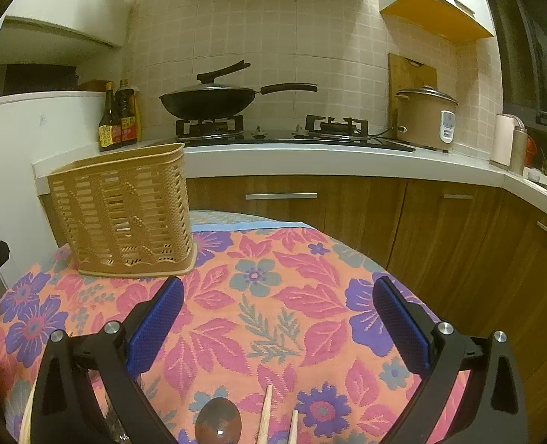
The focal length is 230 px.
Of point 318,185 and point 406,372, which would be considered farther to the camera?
point 318,185

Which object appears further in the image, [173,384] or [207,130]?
[207,130]

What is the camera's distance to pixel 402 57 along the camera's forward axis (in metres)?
0.78

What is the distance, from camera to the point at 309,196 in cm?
46.0

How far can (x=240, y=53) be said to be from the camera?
2.576 ft

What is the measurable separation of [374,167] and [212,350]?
43.4cm

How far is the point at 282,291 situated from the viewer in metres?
0.24

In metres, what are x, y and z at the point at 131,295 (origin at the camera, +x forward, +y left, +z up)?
(0.218, 0.164, -0.085)

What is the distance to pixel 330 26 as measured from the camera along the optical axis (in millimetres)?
733

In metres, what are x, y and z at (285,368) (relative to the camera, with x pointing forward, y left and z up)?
(0.159, -0.009, -0.119)

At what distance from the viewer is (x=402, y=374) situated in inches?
5.50

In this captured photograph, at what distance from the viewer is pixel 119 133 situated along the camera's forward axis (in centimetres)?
69.1

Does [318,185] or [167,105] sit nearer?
[318,185]

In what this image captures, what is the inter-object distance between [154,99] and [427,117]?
1.15 meters

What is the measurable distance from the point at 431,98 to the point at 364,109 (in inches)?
14.22

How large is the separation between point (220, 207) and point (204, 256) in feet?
0.61

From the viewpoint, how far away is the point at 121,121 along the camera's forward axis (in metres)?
0.69

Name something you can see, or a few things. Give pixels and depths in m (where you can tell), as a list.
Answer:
- rice cooker [426, 122]: 0.655 m
- dark spoon [218, 429]
- white kitchen counter [337, 157]: 0.423 m
- cloth [281, 303]: 0.226 m
